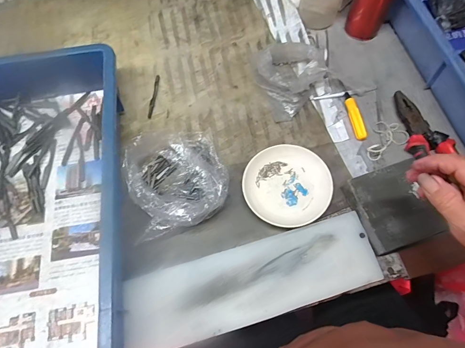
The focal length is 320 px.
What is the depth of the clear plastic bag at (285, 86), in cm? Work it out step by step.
Edge pixels: (285, 42), (285, 121)
True span ≈ 12.4 cm
Apparent span = 121 - 42 = 79 px
Depth = focal length * true span / apparent span = 320 * 12.4 / 79 = 50.2 cm
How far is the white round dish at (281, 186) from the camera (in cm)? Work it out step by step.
Edge pixels: (241, 186), (333, 186)
True span ≈ 12.8 cm
Apparent span = 333 - 241 = 92 px
Depth = focal length * true span / apparent span = 320 * 12.8 / 92 = 44.5 cm
